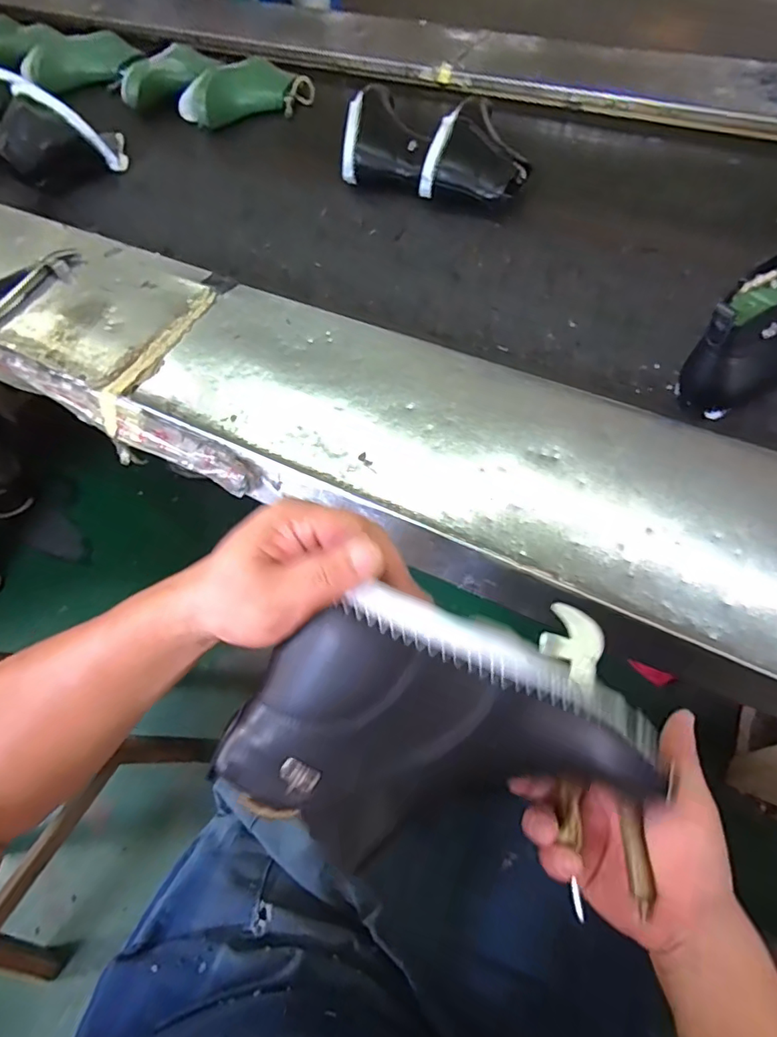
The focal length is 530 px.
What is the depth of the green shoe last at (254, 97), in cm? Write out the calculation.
Endpoints: (178, 103), (311, 80)
Real span ≈ 26.9 cm
Span in pixels = sqrt((311 - 178)^2 + (103 - 80)^2) = 135 px
Distance from the camera = focal length * real span / span in pixels = 530 * 26.9 / 135 = 105.6 cm
